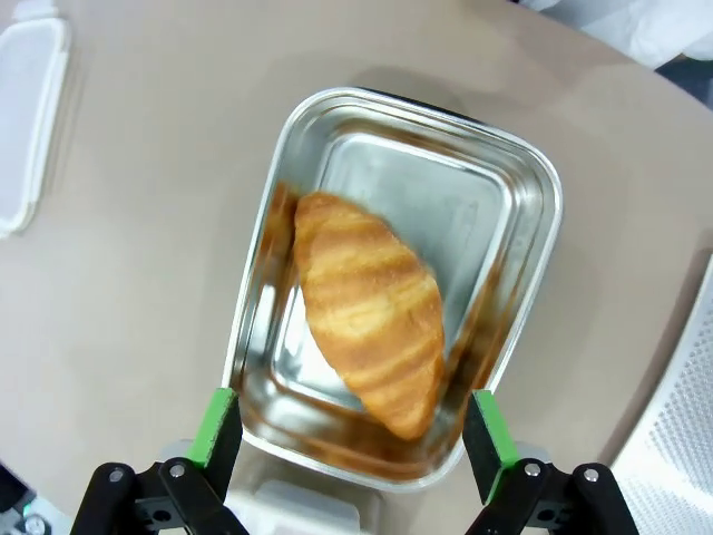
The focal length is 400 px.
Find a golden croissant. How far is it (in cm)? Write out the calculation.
Position in the image: (368, 313)
Opposite edges: (311, 336), (437, 286)
Apparent size = sqrt((437 - 311)^2 + (336 - 286)^2) = 136 px
Physical size ≈ 6.5 cm
Distance = focal length * physical size / apparent size = 400 * 6.5 / 136 = 19.1 cm
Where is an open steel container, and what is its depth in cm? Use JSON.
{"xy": [535, 180], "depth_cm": 16.6}
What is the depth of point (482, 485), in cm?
10.0
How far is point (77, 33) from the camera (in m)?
0.216
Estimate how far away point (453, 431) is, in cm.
19.9
